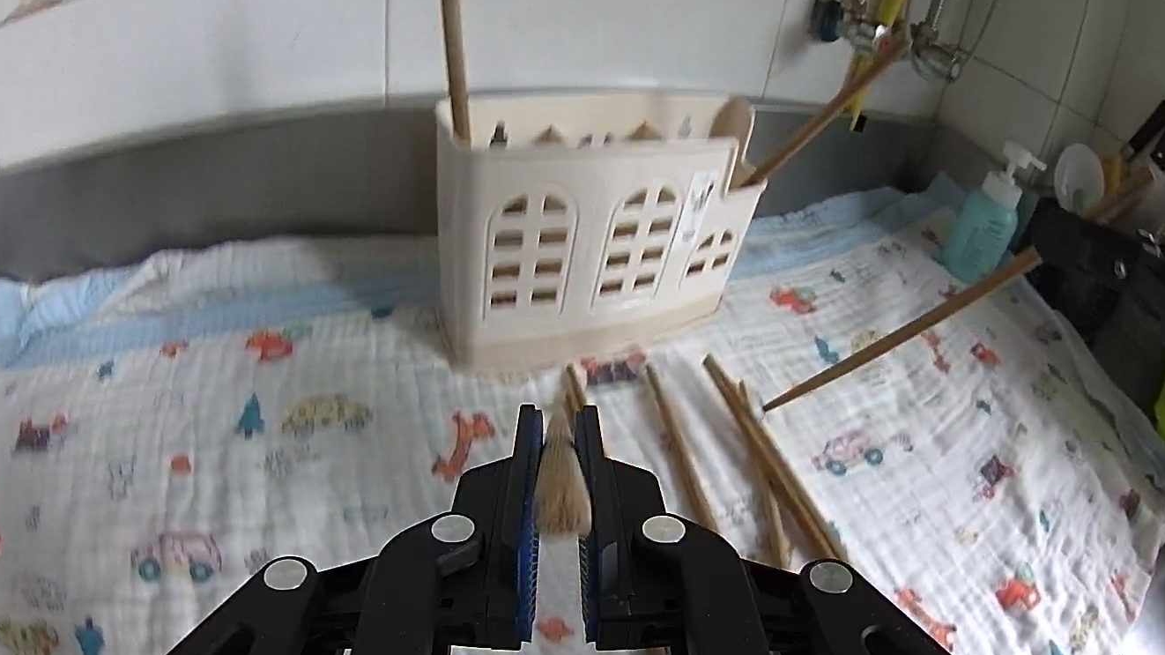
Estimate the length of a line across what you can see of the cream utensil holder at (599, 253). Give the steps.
True size ≈ 15.4 cm
Edge pixels: (597, 94), (604, 353)
Size in the image = sqrt((604 - 597)^2 + (353 - 94)^2) = 259 px
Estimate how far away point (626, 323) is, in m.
0.33
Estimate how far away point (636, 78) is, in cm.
40.6
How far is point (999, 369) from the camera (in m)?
0.36
